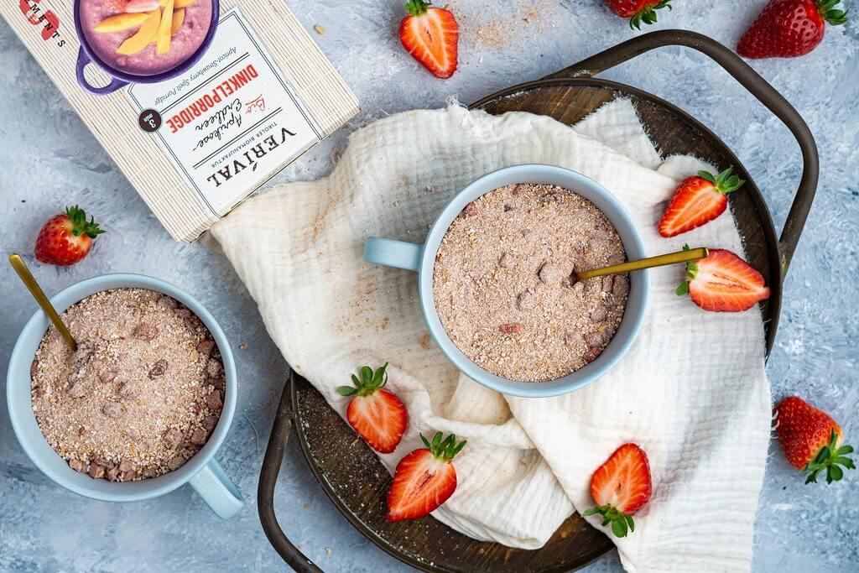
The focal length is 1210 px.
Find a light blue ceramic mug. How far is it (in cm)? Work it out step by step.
Pixel: (444, 221)
Opposite edges: (367, 240), (645, 301)
Span in the image = sqrt((645 - 367)^2 + (301 - 240)^2) = 285 px
Real span ≈ 13.5 cm
Distance from the camera = focal length * real span / span in the image = 1210 * 13.5 / 285 = 57.3 cm
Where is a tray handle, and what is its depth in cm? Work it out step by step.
Pixel: (746, 81)
Opposite edges: (635, 38), (815, 187)
Span in the image = sqrt((815 - 635)^2 + (187 - 38)^2) = 234 px
Real span ≈ 11.9 cm
Distance from the camera = focal length * real span / span in the image = 1210 * 11.9 / 234 = 61.5 cm
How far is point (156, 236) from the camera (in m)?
0.651
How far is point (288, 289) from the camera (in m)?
0.621
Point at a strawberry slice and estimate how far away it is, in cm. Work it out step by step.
Pixel: (621, 488)
Opposite edges: (611, 532), (633, 443)
Span in the image = sqrt((633 - 611)^2 + (532 - 443)^2) = 92 px
Real span ≈ 4.6 cm
Distance from the camera = focal length * real span / span in the image = 1210 * 4.6 / 92 = 60.5 cm
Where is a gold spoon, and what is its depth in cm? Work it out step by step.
Pixel: (645, 263)
Opposite edges: (573, 277), (709, 251)
Span in the image = sqrt((709 - 573)^2 + (277 - 251)^2) = 138 px
Real span ≈ 6.3 cm
Distance from the camera = focal length * real span / span in the image = 1210 * 6.3 / 138 = 55.2 cm
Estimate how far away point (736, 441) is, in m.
0.618
